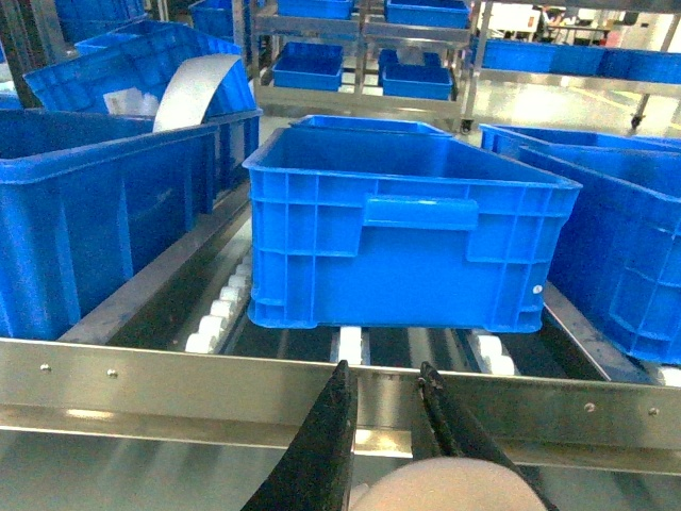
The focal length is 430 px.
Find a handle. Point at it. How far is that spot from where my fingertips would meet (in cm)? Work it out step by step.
Where the fingertips would meet: at (387, 362), depth ≈ 10.0 cm
Handle: at (386, 210), depth ≈ 37.1 cm
Forward = object depth − fingertip depth = 37.1 − 10.0 = 27.1 cm
Right of the fingertips ≈ 2.3 cm
Down from the fingertips ≈ -7.1 cm
Straight-line distance = √(forward² + right² + down²) = √(27.1² + 2.3² + (-7.1)²) = 28.1 cm
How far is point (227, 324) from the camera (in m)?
0.461
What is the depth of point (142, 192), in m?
0.500
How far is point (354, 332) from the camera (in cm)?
44.0
